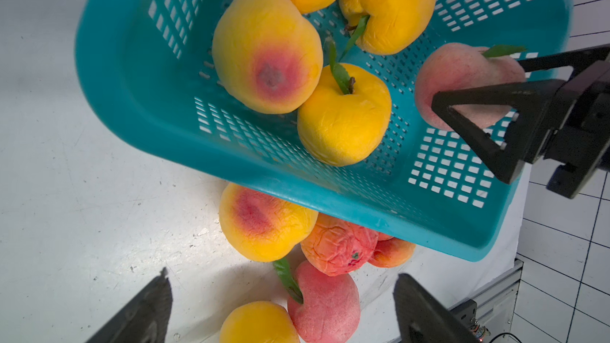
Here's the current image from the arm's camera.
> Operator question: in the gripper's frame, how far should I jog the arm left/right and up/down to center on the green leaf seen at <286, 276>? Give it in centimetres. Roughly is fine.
Right 1 cm; down 14 cm
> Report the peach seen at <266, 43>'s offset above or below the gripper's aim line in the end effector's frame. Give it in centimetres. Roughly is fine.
Up 7 cm
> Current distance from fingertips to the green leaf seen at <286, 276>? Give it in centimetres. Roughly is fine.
17 cm
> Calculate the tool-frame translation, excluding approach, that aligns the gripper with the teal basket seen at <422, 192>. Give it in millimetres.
Right 173 mm; down 89 mm
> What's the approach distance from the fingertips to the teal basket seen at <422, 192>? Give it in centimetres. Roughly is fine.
17 cm
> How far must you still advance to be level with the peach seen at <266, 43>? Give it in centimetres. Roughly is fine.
9 cm
